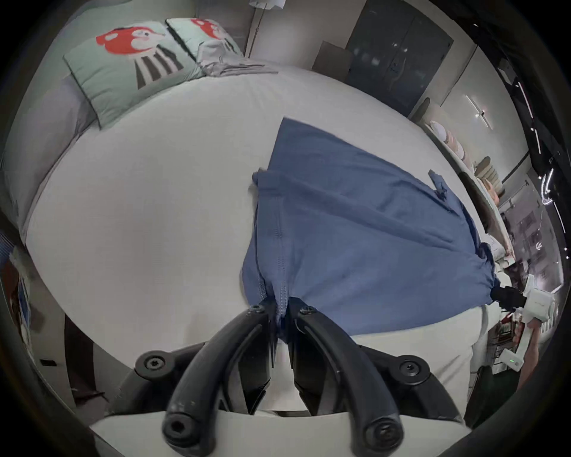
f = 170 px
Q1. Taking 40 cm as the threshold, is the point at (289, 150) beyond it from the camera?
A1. nope

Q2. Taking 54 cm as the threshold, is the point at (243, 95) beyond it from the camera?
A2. nope

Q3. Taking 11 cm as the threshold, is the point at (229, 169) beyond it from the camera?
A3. yep

